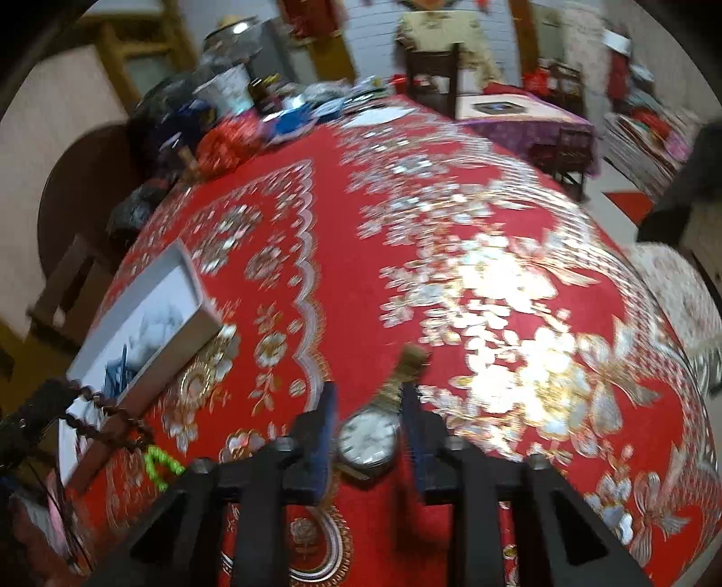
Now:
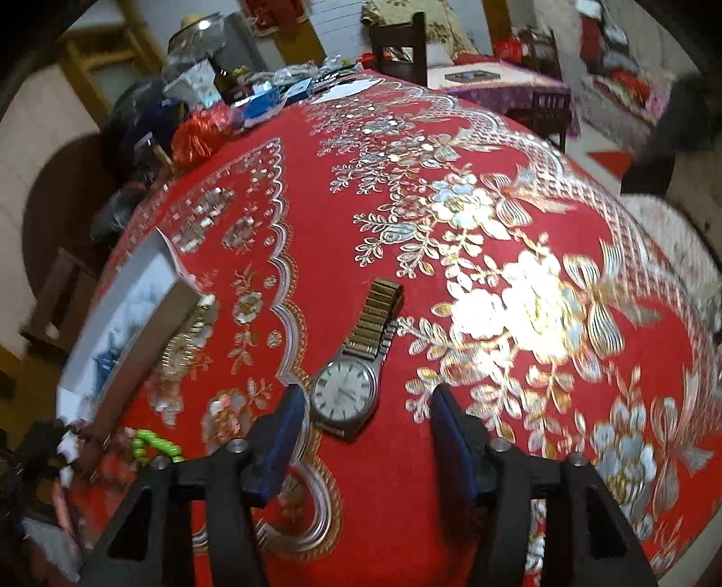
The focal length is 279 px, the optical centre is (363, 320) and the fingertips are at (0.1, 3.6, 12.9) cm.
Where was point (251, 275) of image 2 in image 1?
[275, 314]
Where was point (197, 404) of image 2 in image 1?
[214, 437]
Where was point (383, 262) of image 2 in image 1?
[408, 325]
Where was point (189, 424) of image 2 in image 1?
[205, 454]
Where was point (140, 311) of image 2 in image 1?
[157, 333]
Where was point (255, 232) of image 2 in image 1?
[280, 267]
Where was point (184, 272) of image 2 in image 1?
[205, 294]
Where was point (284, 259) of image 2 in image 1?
[310, 304]
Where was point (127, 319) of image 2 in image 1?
[143, 336]
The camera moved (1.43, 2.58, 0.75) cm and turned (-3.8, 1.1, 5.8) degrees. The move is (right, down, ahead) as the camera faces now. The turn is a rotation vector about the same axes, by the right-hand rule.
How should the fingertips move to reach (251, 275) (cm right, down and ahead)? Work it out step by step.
In image 1: (275, 314)
Lens distortion: too large to triangulate
Depth: about 21.7 cm
Right of the camera: about -9.3 cm
Down from the camera: about -3.8 cm
From the fingertips = (right, down, depth) - fingertips = (-9.3, -3.8, 21.7) - (0.1, 3.6, 12.9) = (-9.4, -7.4, 8.8) cm
Between the fingers? no
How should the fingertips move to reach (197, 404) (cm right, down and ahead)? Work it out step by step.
In image 1: (214, 437)
Lens distortion: too large to triangulate
Depth: about 17.0 cm
Right of the camera: about -12.0 cm
Down from the camera: about 6.0 cm
From the fingertips = (right, down, depth) - fingertips = (-12.0, 6.0, 17.0) - (0.1, 3.6, 12.9) = (-12.1, 2.4, 4.1) cm
Between the fingers? no
